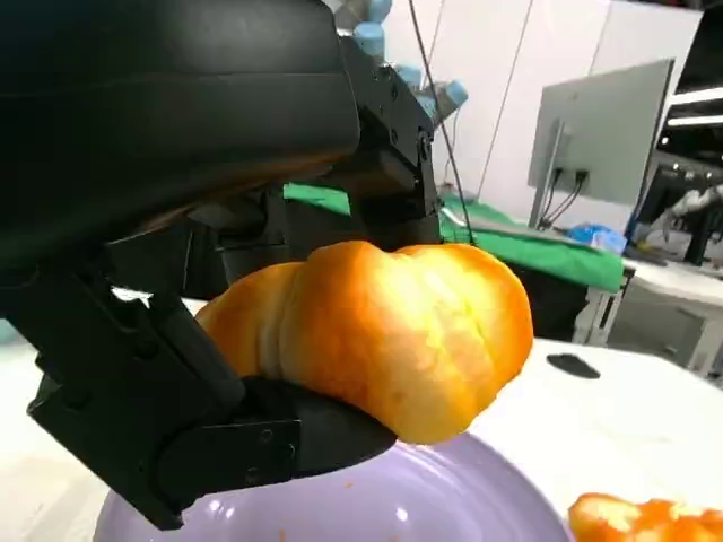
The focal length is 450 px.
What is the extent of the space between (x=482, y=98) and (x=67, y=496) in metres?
1.992

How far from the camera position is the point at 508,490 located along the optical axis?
224 millimetres

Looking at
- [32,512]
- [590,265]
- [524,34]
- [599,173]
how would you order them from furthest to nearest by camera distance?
[524,34] → [599,173] → [590,265] → [32,512]

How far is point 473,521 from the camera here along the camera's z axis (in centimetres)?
22.3

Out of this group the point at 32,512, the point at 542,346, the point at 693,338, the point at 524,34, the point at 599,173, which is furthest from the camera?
the point at 524,34

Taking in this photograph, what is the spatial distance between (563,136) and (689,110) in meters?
4.114

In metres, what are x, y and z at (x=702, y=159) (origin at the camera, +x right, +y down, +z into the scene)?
(3.448, -1.171, 4.532)

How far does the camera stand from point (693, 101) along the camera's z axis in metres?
4.222

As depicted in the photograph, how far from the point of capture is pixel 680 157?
4573 mm

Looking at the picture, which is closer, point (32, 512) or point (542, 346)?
point (32, 512)

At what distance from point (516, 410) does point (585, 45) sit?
2.001 metres

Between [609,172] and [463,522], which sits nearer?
[463,522]

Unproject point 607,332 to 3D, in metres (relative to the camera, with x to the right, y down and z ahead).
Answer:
(0.442, 0.111, 0.816)

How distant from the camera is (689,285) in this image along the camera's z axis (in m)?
0.960

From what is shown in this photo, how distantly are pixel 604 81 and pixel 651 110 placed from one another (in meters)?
0.189

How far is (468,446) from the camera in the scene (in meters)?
0.251

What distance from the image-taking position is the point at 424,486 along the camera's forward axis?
24.3cm

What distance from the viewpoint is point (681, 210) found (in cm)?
165.4

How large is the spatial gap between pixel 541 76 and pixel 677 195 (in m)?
0.782

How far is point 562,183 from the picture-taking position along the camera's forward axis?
4.305ft

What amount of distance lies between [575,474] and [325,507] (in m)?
0.183

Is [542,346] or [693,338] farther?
[693,338]

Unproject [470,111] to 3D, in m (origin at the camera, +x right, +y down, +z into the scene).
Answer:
(0.441, -0.696, 1.904)
